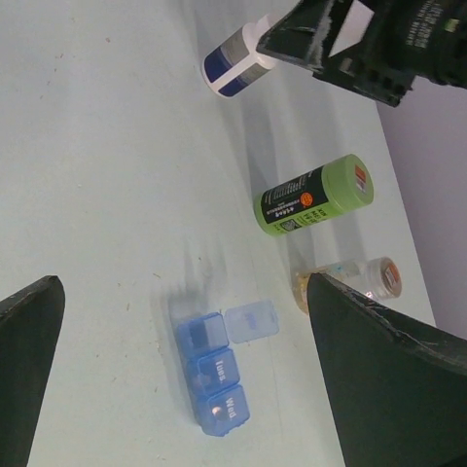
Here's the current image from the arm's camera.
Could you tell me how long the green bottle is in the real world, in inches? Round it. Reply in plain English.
At full length, the green bottle measures close to 4 in.
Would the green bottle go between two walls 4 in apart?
yep
